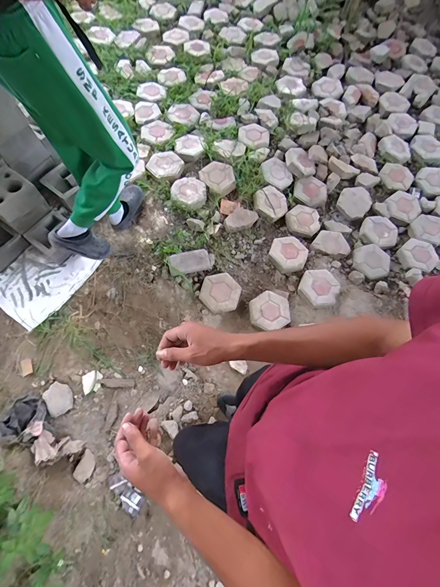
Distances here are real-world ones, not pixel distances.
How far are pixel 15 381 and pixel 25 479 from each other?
39.2cm

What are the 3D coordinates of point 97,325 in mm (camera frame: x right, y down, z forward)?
(-580, 153, 1372)

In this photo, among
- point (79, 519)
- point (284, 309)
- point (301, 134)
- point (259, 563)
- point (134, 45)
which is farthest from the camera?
point (134, 45)

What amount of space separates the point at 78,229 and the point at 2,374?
0.728m

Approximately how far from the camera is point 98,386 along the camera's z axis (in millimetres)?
1310

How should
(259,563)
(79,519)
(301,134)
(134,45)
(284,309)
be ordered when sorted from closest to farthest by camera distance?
1. (259,563)
2. (79,519)
3. (284,309)
4. (301,134)
5. (134,45)

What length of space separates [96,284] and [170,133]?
3.429 ft

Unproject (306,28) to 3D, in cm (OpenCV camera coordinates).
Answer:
(59.8, -183.0, 199.6)

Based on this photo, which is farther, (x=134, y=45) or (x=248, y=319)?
(x=134, y=45)

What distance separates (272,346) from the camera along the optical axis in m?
0.457

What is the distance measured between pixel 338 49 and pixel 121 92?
1.610 m

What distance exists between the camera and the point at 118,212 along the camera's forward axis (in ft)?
4.739

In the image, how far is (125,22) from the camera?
2.075 m

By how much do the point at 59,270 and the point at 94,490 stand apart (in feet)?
3.287

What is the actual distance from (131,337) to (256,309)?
2.084ft

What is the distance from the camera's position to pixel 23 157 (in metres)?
1.382

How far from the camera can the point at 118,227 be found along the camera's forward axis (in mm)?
1570

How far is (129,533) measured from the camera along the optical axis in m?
1.172

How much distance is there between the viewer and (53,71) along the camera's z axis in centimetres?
74.0

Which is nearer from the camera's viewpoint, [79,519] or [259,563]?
[259,563]

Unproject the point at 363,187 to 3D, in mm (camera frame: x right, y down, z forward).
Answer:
(889, -658, 1792)

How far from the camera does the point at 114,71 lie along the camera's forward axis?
1935 mm

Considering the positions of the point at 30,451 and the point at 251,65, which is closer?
the point at 30,451
